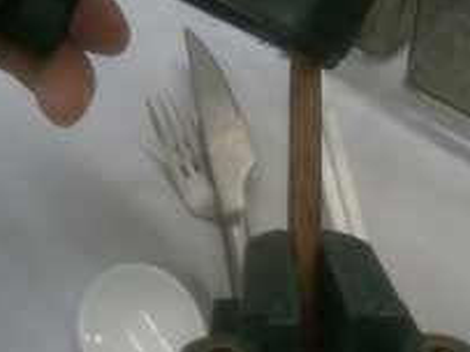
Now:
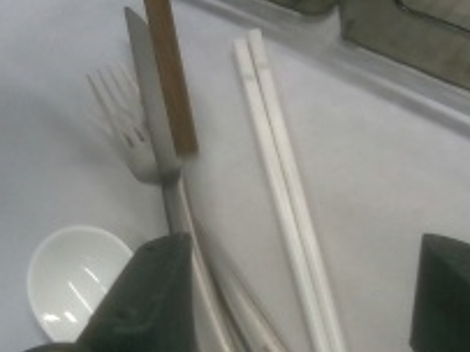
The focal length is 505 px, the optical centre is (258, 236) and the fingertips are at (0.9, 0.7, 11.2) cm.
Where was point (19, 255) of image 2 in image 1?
[69, 294]
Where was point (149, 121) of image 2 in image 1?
[207, 153]
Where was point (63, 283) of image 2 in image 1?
[118, 329]
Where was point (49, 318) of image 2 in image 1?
out of view
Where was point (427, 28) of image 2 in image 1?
out of view
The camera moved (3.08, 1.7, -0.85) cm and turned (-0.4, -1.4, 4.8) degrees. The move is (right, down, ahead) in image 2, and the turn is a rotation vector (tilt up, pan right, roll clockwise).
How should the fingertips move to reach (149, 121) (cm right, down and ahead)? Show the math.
Match in image 1: (207, 153)
Lens distortion: small
Without the rotation = (207, 153) rotated by (0.4, 1.4, -4.8) degrees = (212, 154)
Parallax in x = 212 - 149 = 63 px
Pixels from centre = 212 - 258 = -46 px
Depth = (focal length × move right - pixels from centre × move ahead) / parallax = (505 × 3.08 - (-46) × (-0.85)) / 63 = (1555.4 - 39.1) / 63 = 1516.3 / 63 = 24.1 cm
Right of the camera = (x - centre x) × depth / focal length = (149 - 258) × 24.1 / 505 = -5.2 cm
Down from the camera = (y - centre y) × depth / focal length = (121 - 236) × 24.1 / 505 = -5.5 cm
From the fingertips = (right, down, depth) - fingertips = (-5.2, -5.5, 24.1) - (0.9, 0.7, 11.2) = (-6.1, -6.2, 12.9) cm
Between the fingers? no
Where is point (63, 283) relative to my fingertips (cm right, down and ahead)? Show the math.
Match in image 1: (118, 329)
Lens distortion: small
Without the rotation = (118, 329) rotated by (0.4, 1.4, -4.8) degrees = (139, 336)
Parallax in x = 139 - 63 = 76 px
Pixels from centre = 139 - 258 = -119 px
Depth = (focal length × move right - pixels from centre × move ahead) / parallax = (505 × 3.08 - (-119) × (-0.85)) / 76 = (1555.4 - 101.15) / 76 = 1454.25 / 76 = 19.1 cm
Right of the camera = (x - centre x) × depth / focal length = (63 - 258) × 19.1 / 505 = -7.4 cm
Down from the camera = (y - centre y) × depth / focal length = (283 - 236) × 19.1 / 505 = 1.8 cm
From the fingertips = (right, down, depth) - fingertips = (-7.4, 1.8, 19.1) - (0.9, 0.7, 11.2) = (-8.3, 1.1, 7.9) cm
Between the fingers? no
